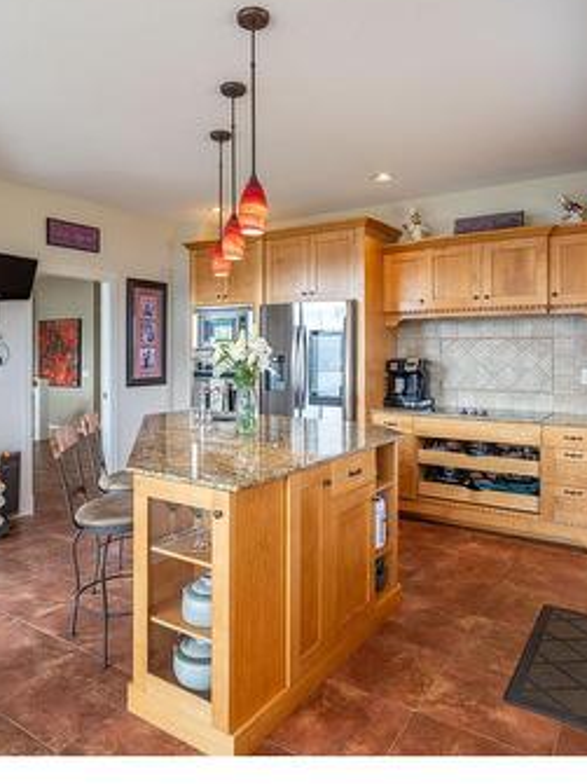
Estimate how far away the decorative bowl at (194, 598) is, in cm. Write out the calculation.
Edge pixels: (201, 575), (201, 629)
Actual size ≈ 19.0 cm
Size in pixels = 629 - 575 = 54 px
Focal length ≈ 570 px
Distance = focal length × actual size / size in pixels = 570 × 19.0 / 54 = 200.6 cm
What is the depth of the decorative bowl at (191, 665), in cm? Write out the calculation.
Edge pixels: (191, 636), (191, 692)
Actual size ≈ 19.6 cm
Size in pixels = 692 - 636 = 56 px
Distance = focal length × actual size / size in pixels = 570 × 19.6 / 56 = 199.5 cm
